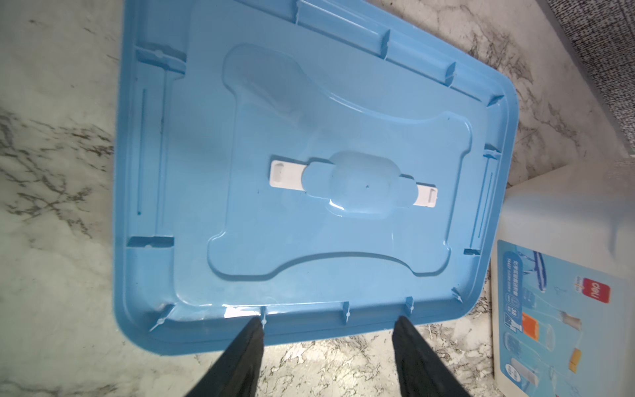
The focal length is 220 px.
> Find the offset of the blue lid at [316, 135] from the fingertip point, expressed in the gripper frame. Answer in a sentence.
In gripper coordinates, the offset from the fingertips to the blue lid at [316, 135] is 0.2in to the left, 2.1in up and 4.6in forward.
